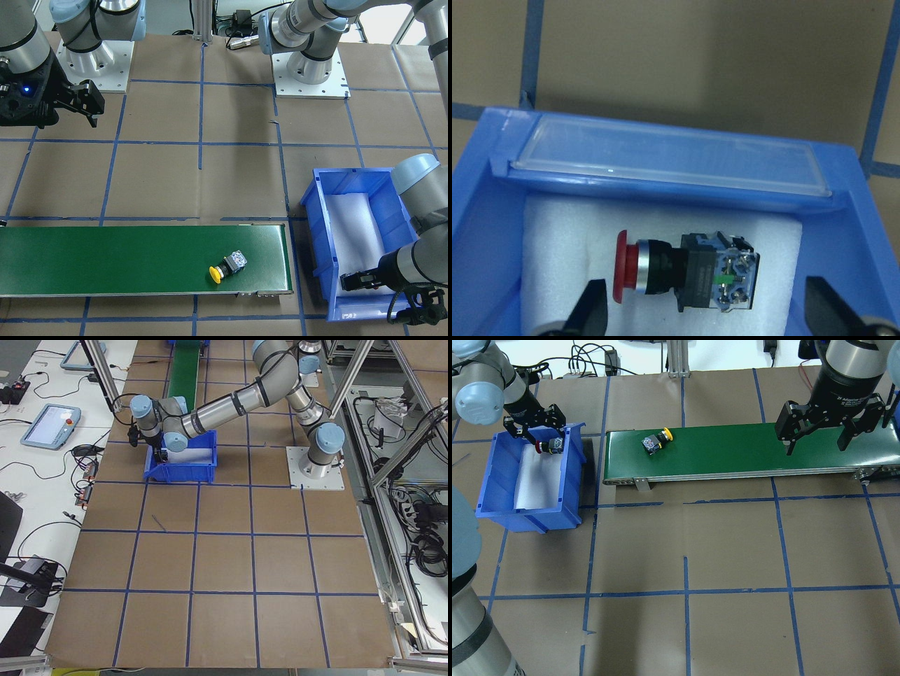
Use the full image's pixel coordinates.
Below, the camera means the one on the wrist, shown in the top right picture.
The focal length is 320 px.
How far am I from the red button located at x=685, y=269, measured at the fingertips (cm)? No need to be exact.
2 centimeters
